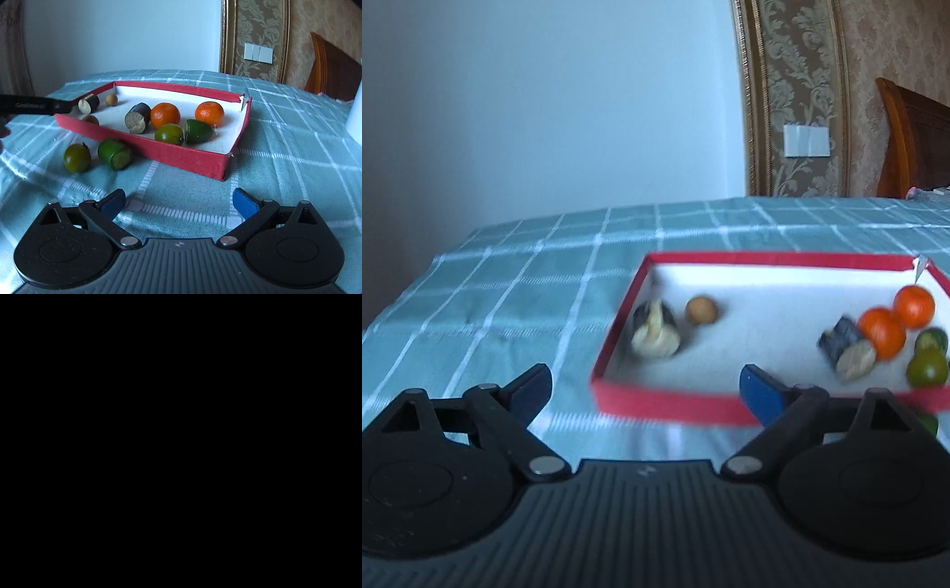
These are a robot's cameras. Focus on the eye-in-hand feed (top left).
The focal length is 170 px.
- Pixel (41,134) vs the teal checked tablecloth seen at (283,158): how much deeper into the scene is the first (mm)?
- I'd say 56 millimeters.
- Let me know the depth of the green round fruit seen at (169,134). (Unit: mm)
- Maybe 195 millimeters.
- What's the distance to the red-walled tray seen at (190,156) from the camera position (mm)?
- 166 millimeters from the camera.
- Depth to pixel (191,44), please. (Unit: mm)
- Around 765 millimeters.
